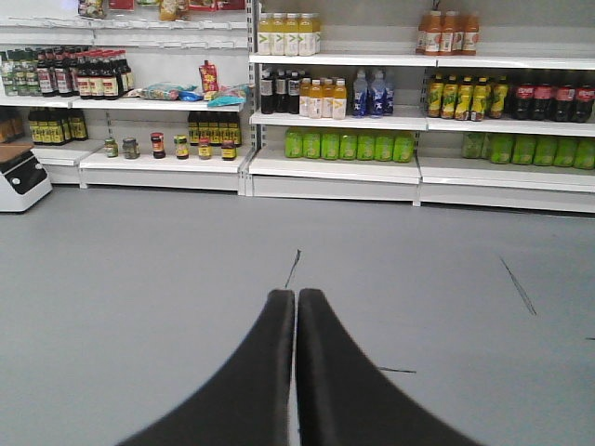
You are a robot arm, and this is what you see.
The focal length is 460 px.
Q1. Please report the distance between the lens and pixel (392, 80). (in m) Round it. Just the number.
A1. 2.4

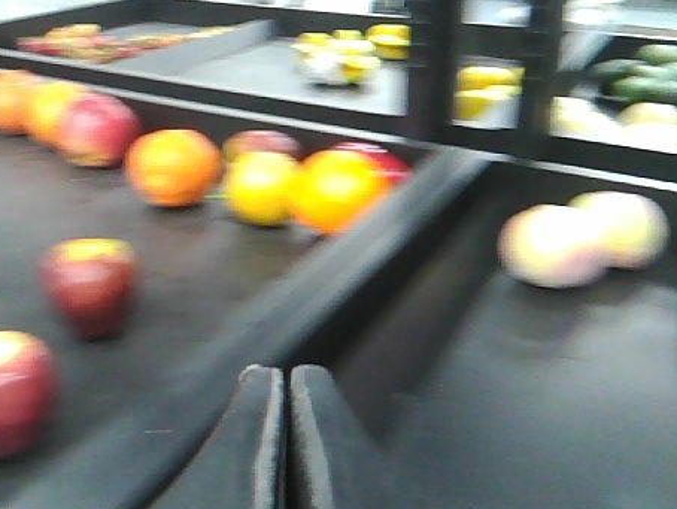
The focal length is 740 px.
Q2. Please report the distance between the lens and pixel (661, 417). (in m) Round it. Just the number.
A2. 0.6

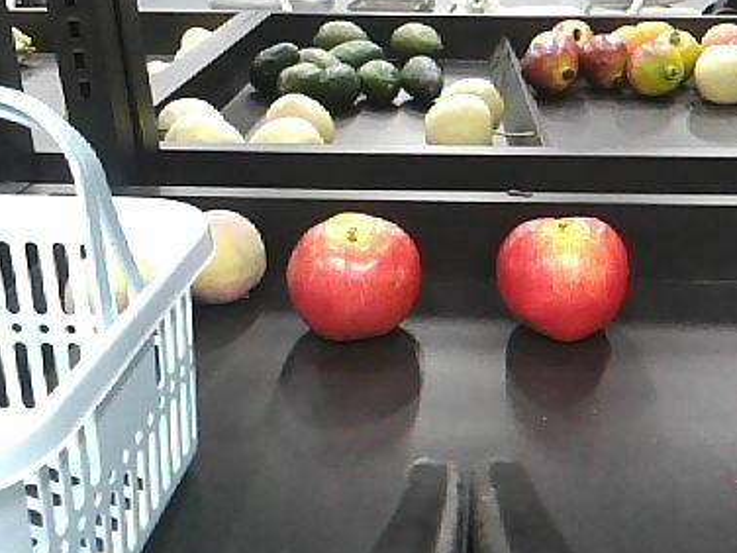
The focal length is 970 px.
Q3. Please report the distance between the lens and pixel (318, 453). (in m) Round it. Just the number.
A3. 0.6

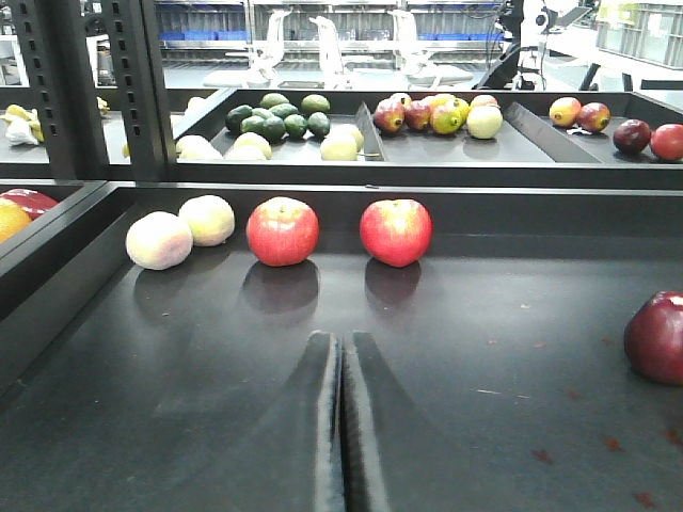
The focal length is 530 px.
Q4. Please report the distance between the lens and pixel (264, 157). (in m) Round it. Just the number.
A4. 1.0

